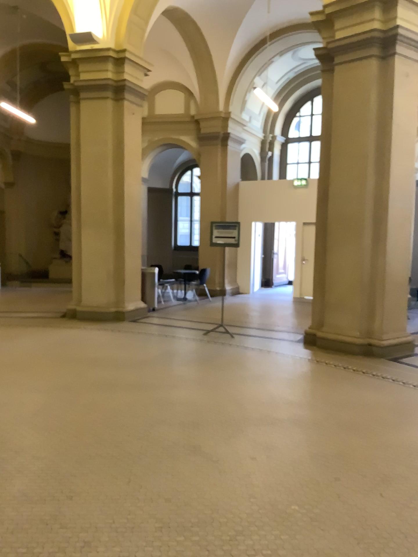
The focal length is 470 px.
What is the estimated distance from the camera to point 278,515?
2.65 metres

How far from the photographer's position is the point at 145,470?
123 inches

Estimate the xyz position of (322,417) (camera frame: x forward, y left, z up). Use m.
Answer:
(4.08, -0.99, -1.27)

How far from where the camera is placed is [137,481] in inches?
117

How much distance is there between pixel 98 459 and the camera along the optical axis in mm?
3248

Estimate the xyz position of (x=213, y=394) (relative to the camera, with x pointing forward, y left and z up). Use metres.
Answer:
(4.60, -0.05, -1.19)

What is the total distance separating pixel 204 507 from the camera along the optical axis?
8.93 ft

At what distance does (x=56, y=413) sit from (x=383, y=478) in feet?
8.63

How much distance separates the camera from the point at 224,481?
3.01m

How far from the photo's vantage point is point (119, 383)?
15.8 ft

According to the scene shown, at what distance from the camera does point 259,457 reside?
3336 mm

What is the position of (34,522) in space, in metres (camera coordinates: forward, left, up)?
(2.54, 0.94, -1.36)

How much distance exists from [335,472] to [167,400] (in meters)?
1.75

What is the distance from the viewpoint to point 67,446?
3.43 meters
